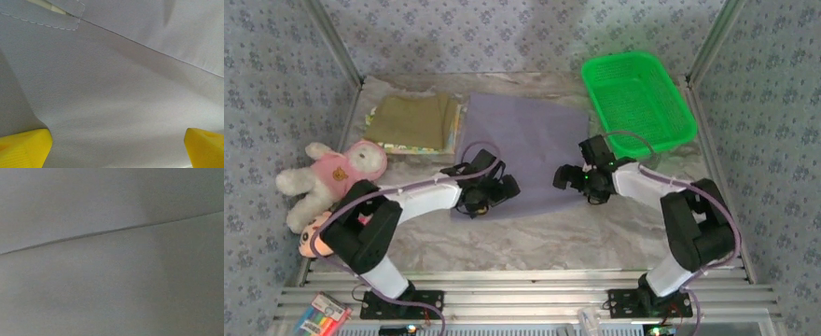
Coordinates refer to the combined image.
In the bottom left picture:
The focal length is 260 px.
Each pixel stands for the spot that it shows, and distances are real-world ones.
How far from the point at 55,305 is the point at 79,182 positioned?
2.10 inches

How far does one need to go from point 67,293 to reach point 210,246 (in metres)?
0.058

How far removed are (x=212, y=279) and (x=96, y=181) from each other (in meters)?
0.055

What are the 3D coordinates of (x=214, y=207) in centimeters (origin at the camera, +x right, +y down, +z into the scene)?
(3.4, -1.5, 9.4)

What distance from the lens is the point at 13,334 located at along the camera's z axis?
12.1cm

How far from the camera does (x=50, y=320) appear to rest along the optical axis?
0.115 metres

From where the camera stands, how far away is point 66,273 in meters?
0.110

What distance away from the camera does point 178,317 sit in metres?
0.102

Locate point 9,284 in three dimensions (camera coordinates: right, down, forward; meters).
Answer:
(-0.048, 0.015, 0.117)

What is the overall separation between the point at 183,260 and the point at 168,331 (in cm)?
2.8

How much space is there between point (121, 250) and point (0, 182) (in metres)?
0.062

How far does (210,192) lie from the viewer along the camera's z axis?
0.094 metres

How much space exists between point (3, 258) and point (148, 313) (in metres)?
0.069

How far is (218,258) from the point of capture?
96mm

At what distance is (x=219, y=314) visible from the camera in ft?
0.324

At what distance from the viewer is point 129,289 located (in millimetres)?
105

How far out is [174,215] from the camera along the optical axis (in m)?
0.097

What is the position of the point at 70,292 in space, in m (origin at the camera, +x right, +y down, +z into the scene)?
(-0.018, 0.018, 0.111)
